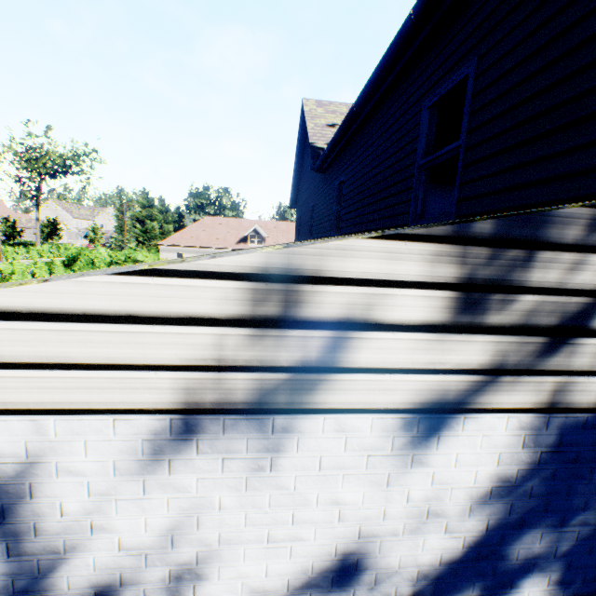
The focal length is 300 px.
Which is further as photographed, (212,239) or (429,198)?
(212,239)

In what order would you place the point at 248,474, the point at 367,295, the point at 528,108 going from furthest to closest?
the point at 528,108 → the point at 248,474 → the point at 367,295

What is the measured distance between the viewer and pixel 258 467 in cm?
112

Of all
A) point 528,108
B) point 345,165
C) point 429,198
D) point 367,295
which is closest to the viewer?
point 367,295

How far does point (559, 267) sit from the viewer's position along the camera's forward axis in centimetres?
111

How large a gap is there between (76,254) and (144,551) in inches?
1166

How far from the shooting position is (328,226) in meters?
9.70

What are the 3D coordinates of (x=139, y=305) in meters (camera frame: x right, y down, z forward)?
(-0.52, 0.03, 0.97)

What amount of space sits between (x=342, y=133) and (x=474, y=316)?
690cm

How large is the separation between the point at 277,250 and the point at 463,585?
1682 millimetres

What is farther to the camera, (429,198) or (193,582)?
(429,198)

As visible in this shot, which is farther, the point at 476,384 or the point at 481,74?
the point at 481,74

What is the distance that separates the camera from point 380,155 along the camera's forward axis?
212 inches

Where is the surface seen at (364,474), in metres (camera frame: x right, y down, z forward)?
(0.26, 0.70, 1.17)

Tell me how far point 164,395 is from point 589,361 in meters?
1.64

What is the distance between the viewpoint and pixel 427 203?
11.1 meters

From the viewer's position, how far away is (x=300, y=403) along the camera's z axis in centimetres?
109

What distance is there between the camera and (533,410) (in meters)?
1.21

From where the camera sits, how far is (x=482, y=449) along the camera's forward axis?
1.21m

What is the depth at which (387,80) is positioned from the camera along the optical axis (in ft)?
15.6

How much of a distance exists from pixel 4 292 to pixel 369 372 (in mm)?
1223

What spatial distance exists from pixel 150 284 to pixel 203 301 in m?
0.17

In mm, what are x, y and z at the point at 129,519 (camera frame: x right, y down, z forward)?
(-621, 817, 1101)
